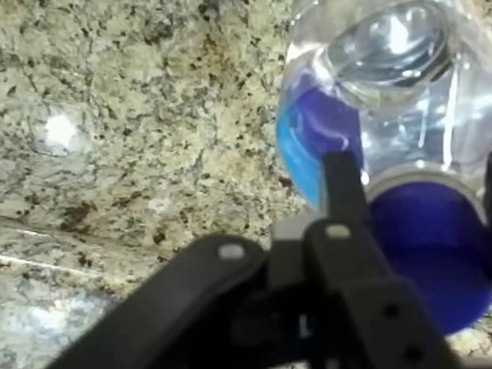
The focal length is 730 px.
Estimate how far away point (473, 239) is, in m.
0.154
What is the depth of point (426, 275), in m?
0.151
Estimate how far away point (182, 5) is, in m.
0.447
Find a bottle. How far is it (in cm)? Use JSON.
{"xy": [404, 98], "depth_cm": 18.8}
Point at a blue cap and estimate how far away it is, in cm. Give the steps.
Position in the image: (426, 222)
Endpoints: (403, 184), (479, 319)
Size in the image = sqrt((479 - 403)^2 + (319 - 184)^2) = 155 px
Actual size: about 3.3 cm
Depth = focal length * actual size / size in the image = 730 * 3.3 / 155 = 15.5 cm
